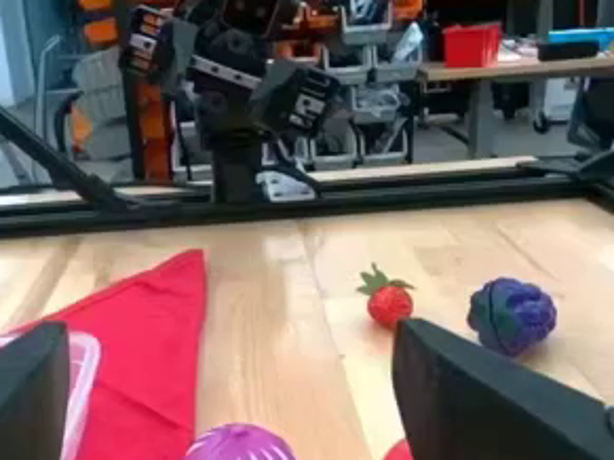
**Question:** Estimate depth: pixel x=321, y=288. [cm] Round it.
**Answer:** 59

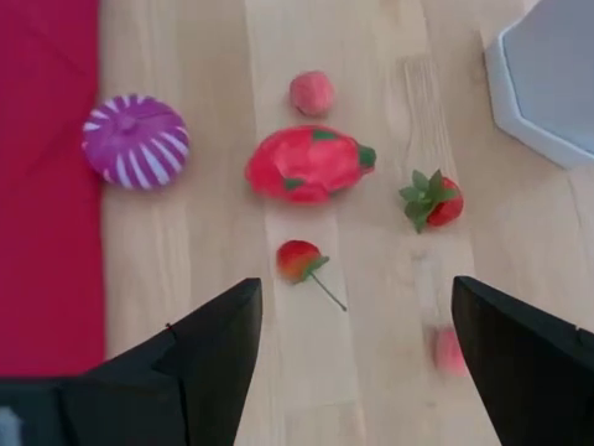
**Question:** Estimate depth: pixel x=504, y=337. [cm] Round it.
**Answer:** 8

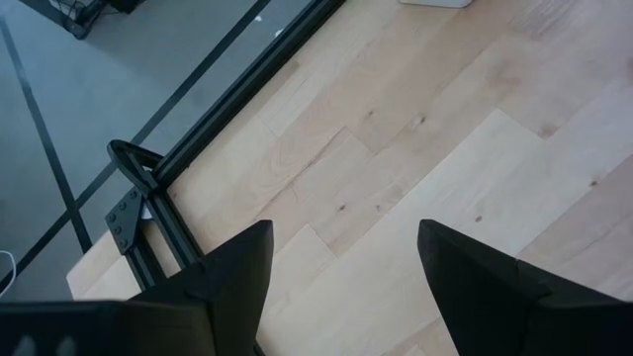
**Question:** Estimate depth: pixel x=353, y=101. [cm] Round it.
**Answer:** 33

